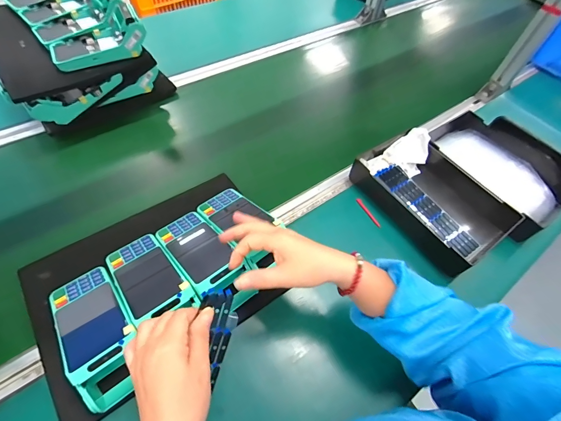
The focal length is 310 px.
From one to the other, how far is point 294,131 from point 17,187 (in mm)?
669

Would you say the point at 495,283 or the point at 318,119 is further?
the point at 318,119

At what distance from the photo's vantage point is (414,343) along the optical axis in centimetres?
32.9

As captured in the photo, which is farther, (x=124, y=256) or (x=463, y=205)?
(x=463, y=205)

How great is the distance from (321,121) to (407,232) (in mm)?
434

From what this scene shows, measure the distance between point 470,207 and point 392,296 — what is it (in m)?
0.358

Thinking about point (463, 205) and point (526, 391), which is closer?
point (526, 391)

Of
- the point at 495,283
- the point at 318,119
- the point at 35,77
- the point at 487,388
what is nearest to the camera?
the point at 487,388

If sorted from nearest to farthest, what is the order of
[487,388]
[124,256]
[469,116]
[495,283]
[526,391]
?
[526,391] → [487,388] → [124,256] → [495,283] → [469,116]

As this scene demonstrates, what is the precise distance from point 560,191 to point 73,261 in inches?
33.25

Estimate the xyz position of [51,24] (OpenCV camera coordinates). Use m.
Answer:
(-0.456, -0.370, 0.619)

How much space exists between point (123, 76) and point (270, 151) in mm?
413

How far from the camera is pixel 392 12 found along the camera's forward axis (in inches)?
41.77

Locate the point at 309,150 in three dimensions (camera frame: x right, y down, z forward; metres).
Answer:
(0.083, -0.168, 0.874)

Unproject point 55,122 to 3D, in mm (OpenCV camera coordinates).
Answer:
(-419, -164, 578)

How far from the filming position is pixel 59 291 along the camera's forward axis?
1.358 ft

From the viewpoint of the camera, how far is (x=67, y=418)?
357mm

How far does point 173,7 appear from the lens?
1458mm

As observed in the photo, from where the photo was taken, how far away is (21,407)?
378 millimetres

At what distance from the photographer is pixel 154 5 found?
140.3 centimetres

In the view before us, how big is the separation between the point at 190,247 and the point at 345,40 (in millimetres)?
980

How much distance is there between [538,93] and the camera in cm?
88.4

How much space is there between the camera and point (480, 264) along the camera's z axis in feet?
2.014
